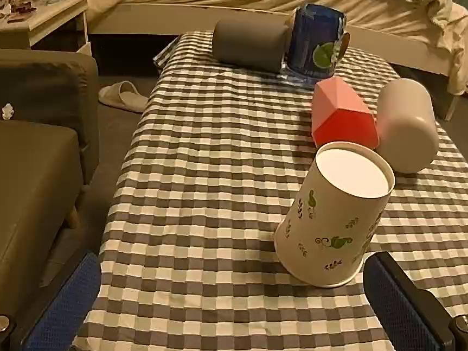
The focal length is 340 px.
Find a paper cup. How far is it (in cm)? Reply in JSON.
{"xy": [323, 238], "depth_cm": 19.4}
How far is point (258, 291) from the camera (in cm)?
20.8
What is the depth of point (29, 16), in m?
0.80
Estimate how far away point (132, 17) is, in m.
1.25
